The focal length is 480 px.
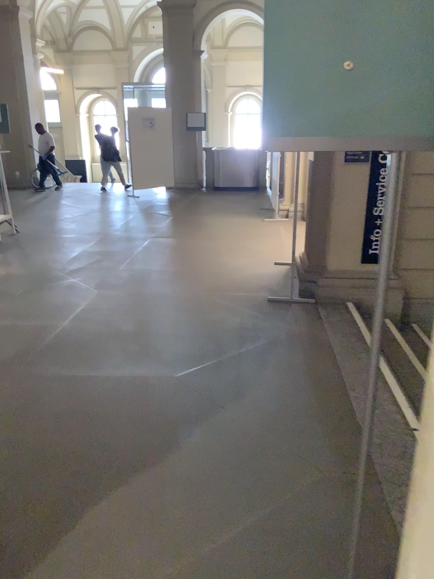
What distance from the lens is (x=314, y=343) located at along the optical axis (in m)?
3.43

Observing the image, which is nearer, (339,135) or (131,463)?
(339,135)

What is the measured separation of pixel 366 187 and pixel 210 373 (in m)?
2.07

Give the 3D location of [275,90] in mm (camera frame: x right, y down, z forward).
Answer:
(102, -347, 846)

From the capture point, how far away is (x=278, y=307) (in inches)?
161

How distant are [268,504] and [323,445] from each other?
0.48 meters

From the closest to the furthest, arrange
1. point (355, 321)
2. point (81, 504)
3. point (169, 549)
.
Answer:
point (169, 549) < point (81, 504) < point (355, 321)

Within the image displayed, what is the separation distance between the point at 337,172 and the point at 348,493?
8.97 ft

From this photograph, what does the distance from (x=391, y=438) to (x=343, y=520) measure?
578 mm

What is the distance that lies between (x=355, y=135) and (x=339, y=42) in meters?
0.16

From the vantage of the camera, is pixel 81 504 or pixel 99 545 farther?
pixel 81 504

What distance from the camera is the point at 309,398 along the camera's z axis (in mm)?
2738

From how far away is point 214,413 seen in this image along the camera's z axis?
2600 mm

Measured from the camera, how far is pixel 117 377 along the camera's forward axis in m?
2.98

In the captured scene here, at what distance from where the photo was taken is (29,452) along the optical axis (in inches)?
90.0

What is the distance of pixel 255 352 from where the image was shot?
3.30 metres

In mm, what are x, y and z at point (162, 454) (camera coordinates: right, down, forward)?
(-261, 788, 2275)

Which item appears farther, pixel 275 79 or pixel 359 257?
pixel 359 257

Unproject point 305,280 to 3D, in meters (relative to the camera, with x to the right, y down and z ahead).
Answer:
(0.79, -0.07, 4.36)

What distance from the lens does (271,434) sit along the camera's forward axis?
2420 mm

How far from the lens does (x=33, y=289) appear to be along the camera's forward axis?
467 cm

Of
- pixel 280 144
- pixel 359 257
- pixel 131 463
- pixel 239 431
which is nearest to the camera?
pixel 280 144

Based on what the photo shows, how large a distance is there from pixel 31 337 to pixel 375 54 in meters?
3.31
